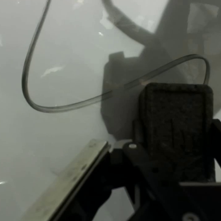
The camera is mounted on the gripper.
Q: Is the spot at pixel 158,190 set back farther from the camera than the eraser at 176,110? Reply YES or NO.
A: NO.
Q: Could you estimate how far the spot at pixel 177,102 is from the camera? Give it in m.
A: 0.16 m.
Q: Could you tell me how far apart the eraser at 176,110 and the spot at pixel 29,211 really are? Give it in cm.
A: 12 cm.
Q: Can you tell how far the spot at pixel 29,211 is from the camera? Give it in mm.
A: 82 mm.
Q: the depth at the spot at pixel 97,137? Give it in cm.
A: 19 cm.
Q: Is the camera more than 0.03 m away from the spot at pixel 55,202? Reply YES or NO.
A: YES.
